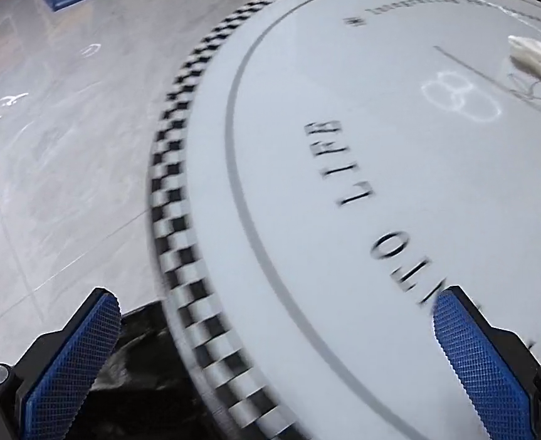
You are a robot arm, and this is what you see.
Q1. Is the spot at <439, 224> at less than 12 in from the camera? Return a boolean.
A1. True

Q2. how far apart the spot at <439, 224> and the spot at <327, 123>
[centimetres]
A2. Around 11.4 cm

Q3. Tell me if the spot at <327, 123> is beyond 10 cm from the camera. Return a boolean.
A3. True

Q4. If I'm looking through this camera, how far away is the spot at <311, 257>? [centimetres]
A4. Around 22.0 cm

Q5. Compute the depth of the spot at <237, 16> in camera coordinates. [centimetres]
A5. Around 39.6 cm

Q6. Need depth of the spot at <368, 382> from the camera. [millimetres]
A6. Around 178 mm

